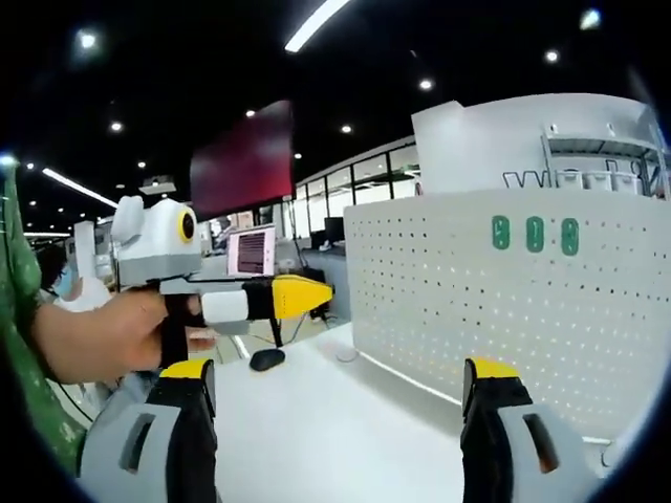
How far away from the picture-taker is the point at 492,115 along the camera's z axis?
5.708 feet

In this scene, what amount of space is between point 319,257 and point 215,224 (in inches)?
138.88

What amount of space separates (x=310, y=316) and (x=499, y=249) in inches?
100.56

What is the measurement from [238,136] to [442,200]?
0.726 meters

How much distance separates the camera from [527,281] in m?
0.207

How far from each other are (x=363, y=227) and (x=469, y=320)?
275mm

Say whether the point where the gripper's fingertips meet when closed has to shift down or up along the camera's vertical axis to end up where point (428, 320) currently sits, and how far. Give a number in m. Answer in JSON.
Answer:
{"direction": "down", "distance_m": 0.050}

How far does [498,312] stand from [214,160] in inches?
38.86

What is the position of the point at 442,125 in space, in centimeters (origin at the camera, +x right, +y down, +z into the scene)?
(130.7, -169.5, 218.7)

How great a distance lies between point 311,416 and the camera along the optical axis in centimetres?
33.4

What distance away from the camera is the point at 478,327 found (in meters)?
0.276

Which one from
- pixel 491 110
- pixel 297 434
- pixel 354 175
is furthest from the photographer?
pixel 354 175

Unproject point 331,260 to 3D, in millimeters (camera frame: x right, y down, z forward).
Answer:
(-81, 7, 2516)

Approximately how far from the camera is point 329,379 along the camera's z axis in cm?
44.5

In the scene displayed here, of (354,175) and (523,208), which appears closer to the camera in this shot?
(523,208)

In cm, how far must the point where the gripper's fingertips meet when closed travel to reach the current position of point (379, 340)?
37.7

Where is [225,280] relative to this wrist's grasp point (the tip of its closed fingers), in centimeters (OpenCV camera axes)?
(-10.3, -3.9, 3.5)

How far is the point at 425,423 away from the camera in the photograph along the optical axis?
0.926ft

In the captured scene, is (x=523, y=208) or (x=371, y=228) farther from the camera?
(x=371, y=228)

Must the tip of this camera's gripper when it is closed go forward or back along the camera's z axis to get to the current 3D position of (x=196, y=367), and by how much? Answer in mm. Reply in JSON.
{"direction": "back", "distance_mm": 44}

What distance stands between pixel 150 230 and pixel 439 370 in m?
0.454

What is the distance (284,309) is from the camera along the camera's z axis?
0.497ft

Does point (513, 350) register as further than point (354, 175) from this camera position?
No

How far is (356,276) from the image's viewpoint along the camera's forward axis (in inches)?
19.73

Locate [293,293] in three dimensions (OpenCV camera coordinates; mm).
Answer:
(-33, 24, 155)

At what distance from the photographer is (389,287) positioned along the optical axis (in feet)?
1.391

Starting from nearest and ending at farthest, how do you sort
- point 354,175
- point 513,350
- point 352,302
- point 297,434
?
point 513,350 → point 297,434 → point 352,302 → point 354,175
